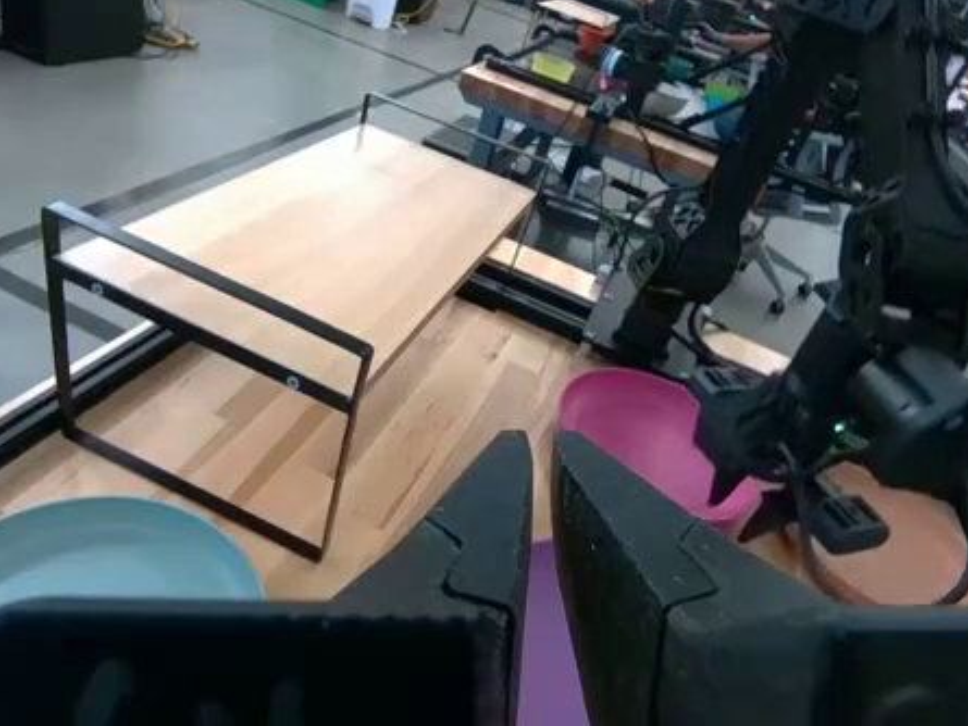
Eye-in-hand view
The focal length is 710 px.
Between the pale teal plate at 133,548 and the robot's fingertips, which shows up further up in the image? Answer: The robot's fingertips
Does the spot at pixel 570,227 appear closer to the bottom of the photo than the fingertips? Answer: No
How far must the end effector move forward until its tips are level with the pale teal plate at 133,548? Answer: Approximately 10 inches
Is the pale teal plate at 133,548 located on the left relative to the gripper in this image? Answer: Yes
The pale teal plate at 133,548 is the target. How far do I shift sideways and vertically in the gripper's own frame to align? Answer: Left: 9 inches, down: 8 inches
